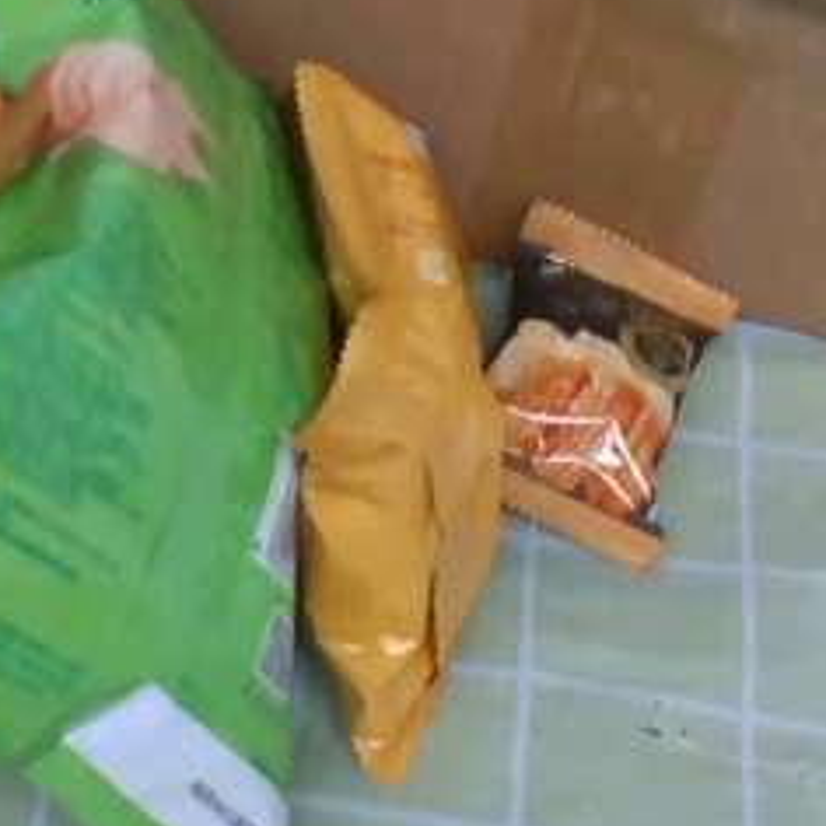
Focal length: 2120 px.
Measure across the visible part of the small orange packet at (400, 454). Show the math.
True span ≈ 14.4 cm
Opposite edges: (397, 119), (404, 774)
Apparent span = sqrt((404 - 397)^2 + (774 - 119)^2) = 655 px
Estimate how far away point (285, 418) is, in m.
0.40
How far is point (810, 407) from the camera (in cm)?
50.0
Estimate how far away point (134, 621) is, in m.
0.37
